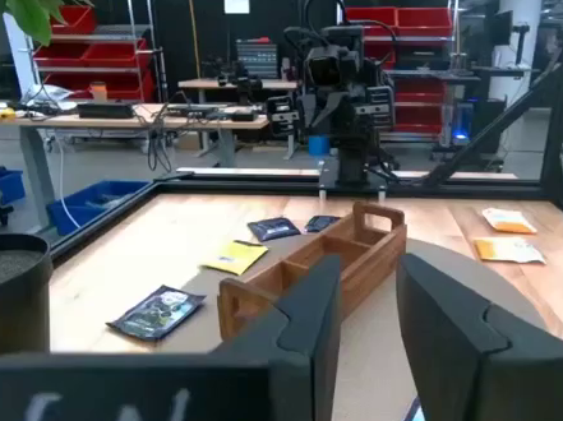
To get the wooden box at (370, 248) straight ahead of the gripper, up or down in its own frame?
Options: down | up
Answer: down
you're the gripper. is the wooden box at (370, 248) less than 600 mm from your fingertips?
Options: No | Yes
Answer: Yes
